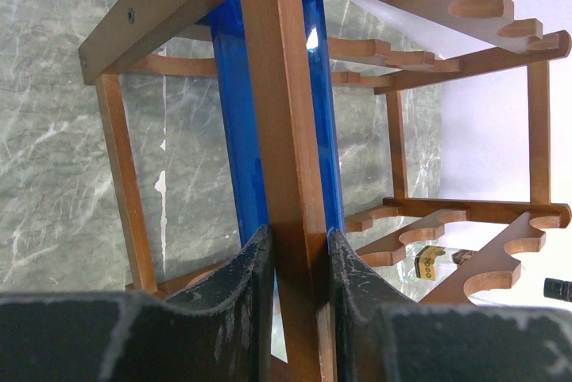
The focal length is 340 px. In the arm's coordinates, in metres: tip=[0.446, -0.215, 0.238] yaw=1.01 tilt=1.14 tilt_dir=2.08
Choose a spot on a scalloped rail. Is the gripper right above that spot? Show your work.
Scalloped rail: at (488, 272)
Going straight down, the gripper lands at: (138, 217)
Gap right in the picture ≈ 0.173 m
Gap up in the picture ≈ -0.037 m
Picture right, in the arm's axes = (cos(yaw), sin(yaw)) = (cos(1.01), sin(1.01)) = (0.532, 0.847)
Picture up, in the arm's axes = (-sin(yaw), cos(yaw)) = (-0.847, 0.532)
Move = gap right × picture right + gap up × picture up = 0.173 × (0.532, 0.847) + (-0.037) × (-0.847, 0.532) = (0.123, 0.127) m
New position = tip + move = (0.446, -0.215) + (0.123, 0.127) = (0.569, -0.088) m
Distance to move = √(0.123² + 0.127²) = 0.177 m
Lined up (within 0.02 m)? 0.177 ≥ 0.02, so no
